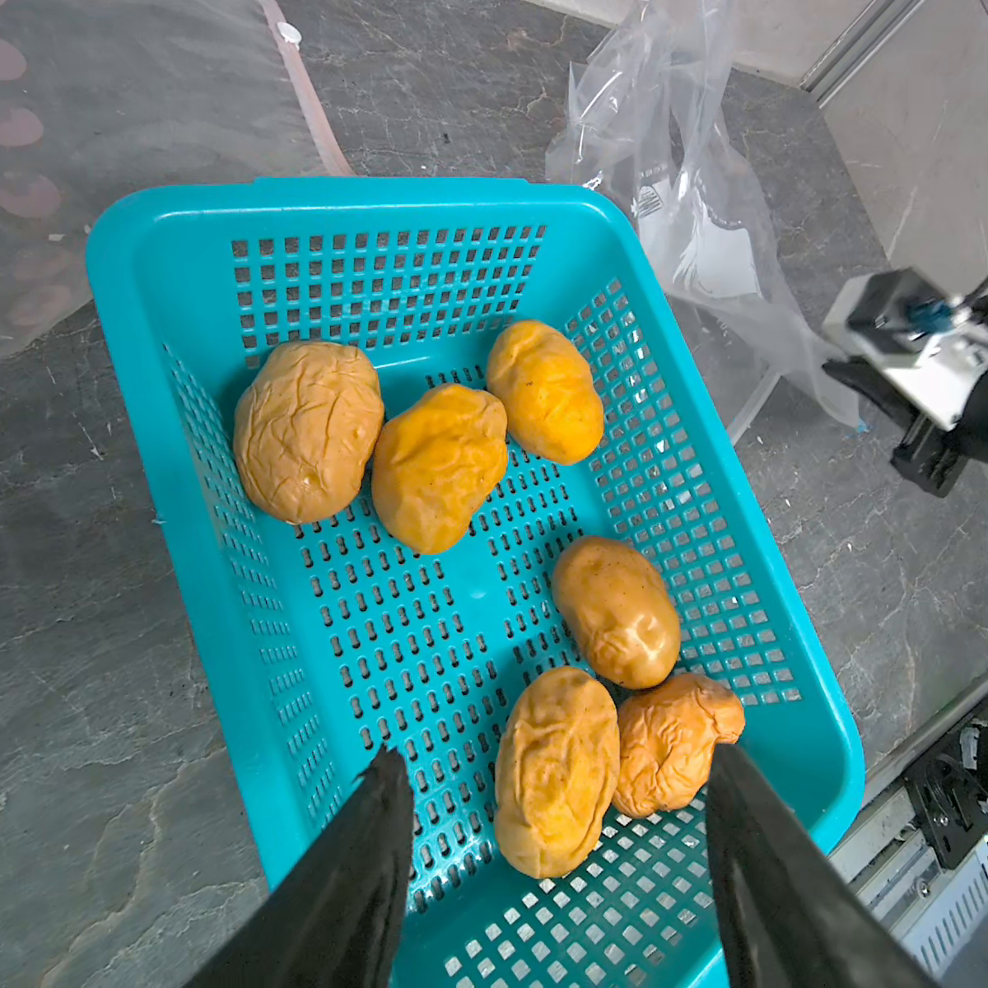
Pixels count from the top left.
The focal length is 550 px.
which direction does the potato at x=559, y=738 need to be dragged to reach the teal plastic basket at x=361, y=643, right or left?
Left

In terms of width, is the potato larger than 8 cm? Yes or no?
No

